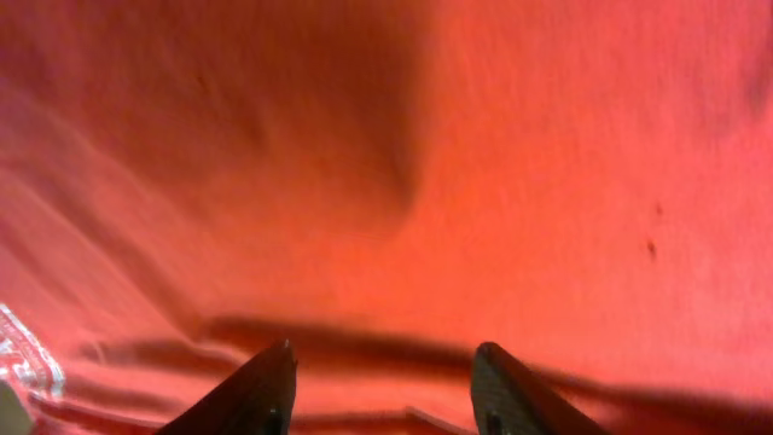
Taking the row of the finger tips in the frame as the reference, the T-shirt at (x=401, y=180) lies above it.
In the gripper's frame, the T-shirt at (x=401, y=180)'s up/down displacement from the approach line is 3 centimetres up.
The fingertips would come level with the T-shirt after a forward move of 6 centimetres.
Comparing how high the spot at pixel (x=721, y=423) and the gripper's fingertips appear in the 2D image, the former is lower.
